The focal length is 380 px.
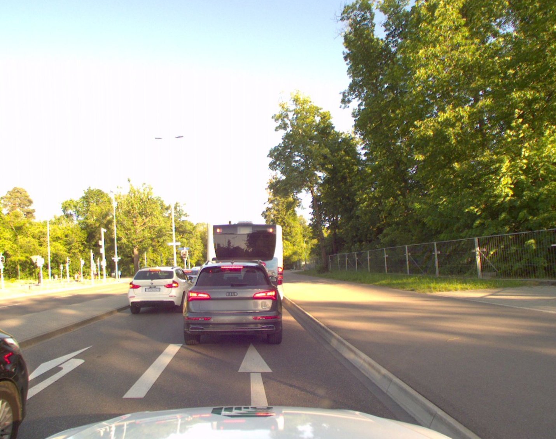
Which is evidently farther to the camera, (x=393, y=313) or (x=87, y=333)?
(x=393, y=313)

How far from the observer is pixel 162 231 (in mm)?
66561

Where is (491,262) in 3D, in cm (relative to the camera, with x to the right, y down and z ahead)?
(922, 196, 1754)

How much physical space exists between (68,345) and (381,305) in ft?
27.3

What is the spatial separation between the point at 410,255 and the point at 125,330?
71.6ft

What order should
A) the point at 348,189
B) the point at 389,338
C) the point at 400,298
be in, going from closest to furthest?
the point at 389,338 < the point at 400,298 < the point at 348,189

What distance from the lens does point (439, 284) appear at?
15.9 m

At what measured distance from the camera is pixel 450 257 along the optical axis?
22730 mm

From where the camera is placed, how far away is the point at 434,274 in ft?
67.8

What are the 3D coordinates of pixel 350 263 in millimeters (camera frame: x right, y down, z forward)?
(7562, 4793, 41071)

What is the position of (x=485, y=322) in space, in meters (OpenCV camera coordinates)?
(4.05, 2.05, 7.78)

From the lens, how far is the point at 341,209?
4078 cm

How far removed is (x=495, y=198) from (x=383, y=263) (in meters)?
12.7

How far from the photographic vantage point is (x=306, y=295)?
620 inches

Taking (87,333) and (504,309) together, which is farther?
(504,309)

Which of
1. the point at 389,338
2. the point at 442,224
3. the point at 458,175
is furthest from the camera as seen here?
the point at 458,175

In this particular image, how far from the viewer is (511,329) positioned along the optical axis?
6934 millimetres

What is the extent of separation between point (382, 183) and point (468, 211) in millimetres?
11093

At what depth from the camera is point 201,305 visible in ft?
21.3

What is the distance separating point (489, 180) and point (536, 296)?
799cm

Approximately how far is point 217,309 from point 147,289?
18.9ft

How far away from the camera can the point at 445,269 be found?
2169cm

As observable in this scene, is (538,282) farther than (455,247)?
No
